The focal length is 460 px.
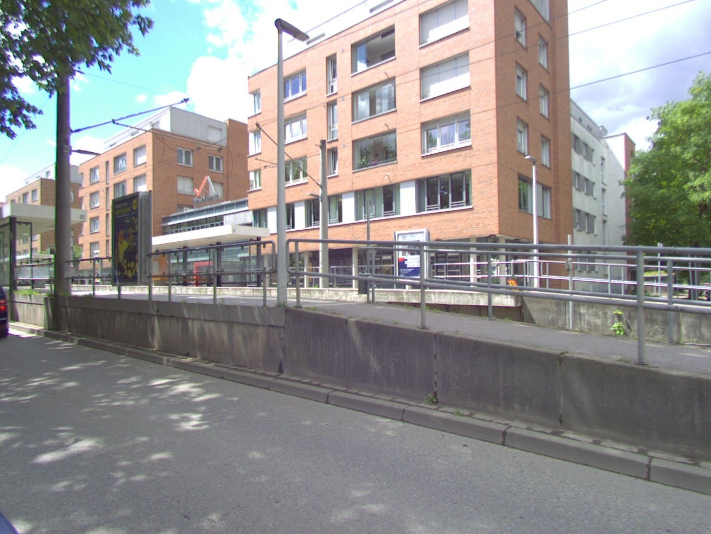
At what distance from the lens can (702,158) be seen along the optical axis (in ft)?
89.2

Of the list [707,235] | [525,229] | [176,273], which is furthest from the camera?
[707,235]

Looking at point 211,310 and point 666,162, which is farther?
point 666,162

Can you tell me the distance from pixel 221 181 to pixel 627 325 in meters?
43.7

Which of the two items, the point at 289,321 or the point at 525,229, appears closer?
the point at 289,321

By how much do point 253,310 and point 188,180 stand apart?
4266 cm

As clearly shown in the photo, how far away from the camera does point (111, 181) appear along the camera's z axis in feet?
159

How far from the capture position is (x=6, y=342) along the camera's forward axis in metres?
10.7

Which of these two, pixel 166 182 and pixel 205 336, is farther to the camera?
pixel 166 182

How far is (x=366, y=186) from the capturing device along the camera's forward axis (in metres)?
26.0

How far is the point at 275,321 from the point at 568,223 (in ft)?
87.7

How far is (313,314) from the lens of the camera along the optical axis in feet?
19.1

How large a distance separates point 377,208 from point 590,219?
844 inches

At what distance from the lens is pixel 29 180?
240ft

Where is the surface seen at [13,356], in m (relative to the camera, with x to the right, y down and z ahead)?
(-6.69, 1.71, 8.81)

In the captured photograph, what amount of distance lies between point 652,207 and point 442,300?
63.2ft

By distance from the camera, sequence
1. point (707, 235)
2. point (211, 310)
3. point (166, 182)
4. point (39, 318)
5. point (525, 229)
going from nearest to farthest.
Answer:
point (211, 310) → point (39, 318) → point (525, 229) → point (707, 235) → point (166, 182)

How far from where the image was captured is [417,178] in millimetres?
23868

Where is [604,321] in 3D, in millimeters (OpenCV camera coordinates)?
(6082, 1288, 11499)

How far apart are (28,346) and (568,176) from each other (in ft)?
94.5

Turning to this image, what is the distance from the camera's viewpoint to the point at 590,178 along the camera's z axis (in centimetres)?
3864

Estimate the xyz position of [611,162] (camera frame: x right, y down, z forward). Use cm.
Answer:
(2348, -936, 4326)

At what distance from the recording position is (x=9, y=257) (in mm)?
15456
